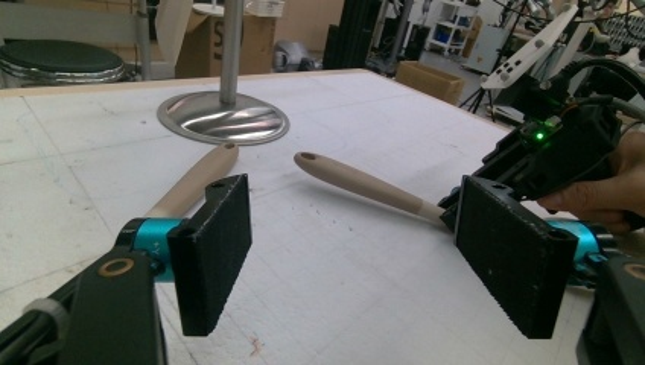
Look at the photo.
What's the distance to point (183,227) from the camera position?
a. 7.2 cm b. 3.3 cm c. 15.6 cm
a

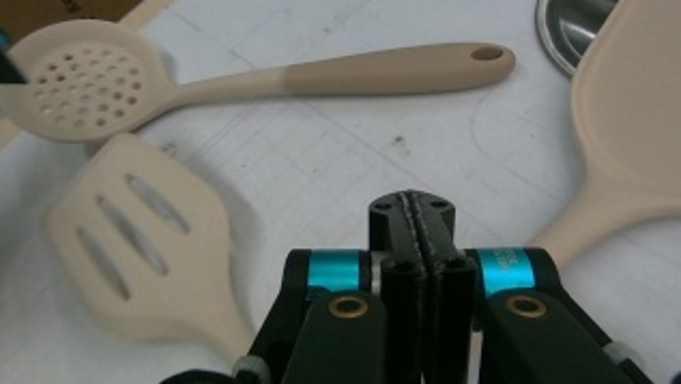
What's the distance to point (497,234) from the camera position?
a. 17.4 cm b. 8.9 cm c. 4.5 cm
a

